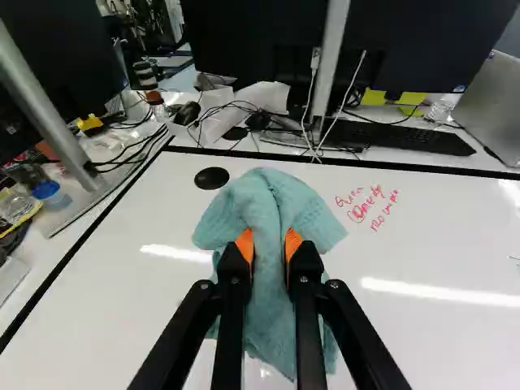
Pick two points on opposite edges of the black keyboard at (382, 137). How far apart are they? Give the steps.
Physical size ≈ 40.9 cm
Edge pixels: (330, 132), (469, 146)
Size in the image = sqrt((469 - 330)^2 + (146 - 132)^2) = 140 px
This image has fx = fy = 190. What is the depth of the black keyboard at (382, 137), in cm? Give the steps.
Depth = focal length * physical size / size in the image = 190 * 40.9 / 140 = 55.5 cm
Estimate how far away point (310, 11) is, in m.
0.418
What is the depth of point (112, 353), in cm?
25.0
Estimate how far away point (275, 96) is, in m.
0.638
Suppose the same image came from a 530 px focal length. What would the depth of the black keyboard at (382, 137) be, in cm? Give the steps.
Depth = focal length * physical size / size in the image = 530 * 40.9 / 140 = 154.8 cm
